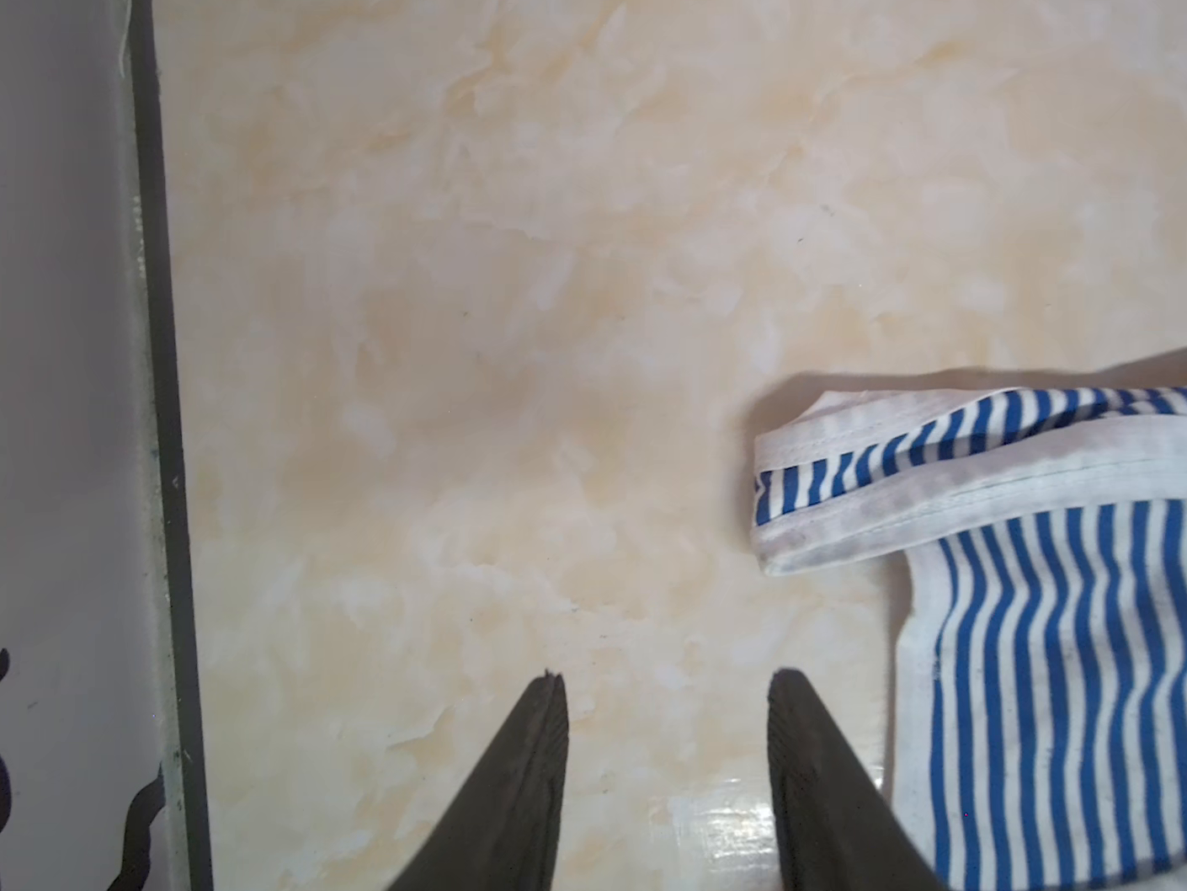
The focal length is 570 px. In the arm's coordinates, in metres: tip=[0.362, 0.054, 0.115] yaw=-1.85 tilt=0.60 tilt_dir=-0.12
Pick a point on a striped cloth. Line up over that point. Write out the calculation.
Striped cloth: pixel (1144, 648)
Where the gripper would land: (690, 591)
Error right in the picture ~ 0.144 m
Error up in the picture ~ -0.015 m
Picture right, in the arm's axes = (cos(yaw), sin(yaw)) = (cos(-1.85), sin(-1.85)) = (-0.276, -0.961)
Picture up, in the arm's axes = (-sin(yaw), cos(yaw)) = (0.961, -0.276)
Move = error right * picture right + error up * picture up = 0.144 * (-0.276, -0.961) + (-0.015) * (0.961, -0.276) = (-0.054, -0.134) m
Target = tip + move = (0.362, 0.054) + (-0.054, -0.134) = (0.308, -0.080) m
Length of the move = sqrt((-0.054)**2 + (-0.134)**2) = 0.144 m
Already lined up (within 0.02 m)? 0.144 >= 0.02, so no
